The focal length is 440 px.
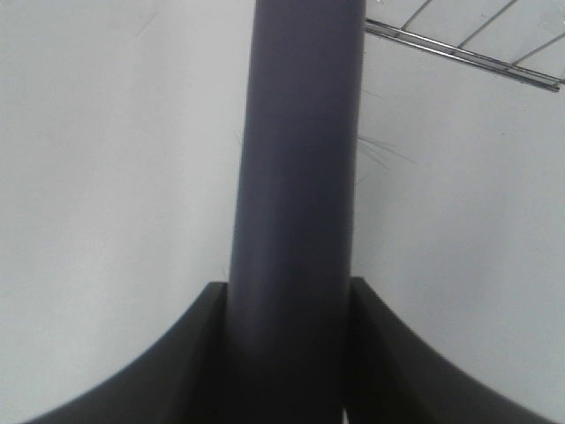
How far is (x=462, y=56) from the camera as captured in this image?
301 millimetres

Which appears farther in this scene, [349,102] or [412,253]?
[412,253]

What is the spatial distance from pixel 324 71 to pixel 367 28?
21.6cm

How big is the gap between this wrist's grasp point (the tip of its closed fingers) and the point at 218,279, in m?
0.159

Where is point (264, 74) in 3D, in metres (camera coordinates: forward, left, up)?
(0.102, 0.004, 0.028)

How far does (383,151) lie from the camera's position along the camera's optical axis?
0.291 meters

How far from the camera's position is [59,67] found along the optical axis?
267mm

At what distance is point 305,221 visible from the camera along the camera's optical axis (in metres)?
0.096

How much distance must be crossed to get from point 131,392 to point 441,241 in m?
0.258

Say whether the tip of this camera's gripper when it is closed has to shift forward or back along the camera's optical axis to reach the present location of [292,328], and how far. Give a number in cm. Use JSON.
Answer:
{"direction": "back", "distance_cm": 2.6}

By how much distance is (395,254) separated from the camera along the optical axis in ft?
0.945

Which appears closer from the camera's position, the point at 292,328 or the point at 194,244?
the point at 292,328

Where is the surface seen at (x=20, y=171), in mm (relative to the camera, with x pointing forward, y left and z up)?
(261, 153, 15)

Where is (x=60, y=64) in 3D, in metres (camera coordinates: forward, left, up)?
(0.267, 0.133, 0.079)

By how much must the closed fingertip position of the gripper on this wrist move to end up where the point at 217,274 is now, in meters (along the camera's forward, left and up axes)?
(0.153, 0.041, -0.016)

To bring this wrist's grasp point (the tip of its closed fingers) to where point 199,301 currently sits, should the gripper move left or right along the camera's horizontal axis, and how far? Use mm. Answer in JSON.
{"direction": "left", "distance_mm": 20}

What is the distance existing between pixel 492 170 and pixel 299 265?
24.8 centimetres

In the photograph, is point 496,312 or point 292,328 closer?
point 292,328

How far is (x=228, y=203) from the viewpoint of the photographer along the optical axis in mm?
276

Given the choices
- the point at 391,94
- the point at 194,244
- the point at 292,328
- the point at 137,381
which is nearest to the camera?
the point at 137,381

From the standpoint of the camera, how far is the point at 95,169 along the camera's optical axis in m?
0.267

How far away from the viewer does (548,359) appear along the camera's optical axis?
0.298 m

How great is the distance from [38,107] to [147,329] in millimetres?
147

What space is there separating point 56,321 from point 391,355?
0.238 m

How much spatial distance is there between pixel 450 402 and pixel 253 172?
0.059 meters

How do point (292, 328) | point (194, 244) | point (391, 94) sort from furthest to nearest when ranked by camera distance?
point (391, 94) > point (194, 244) > point (292, 328)

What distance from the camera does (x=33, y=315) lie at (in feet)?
0.847
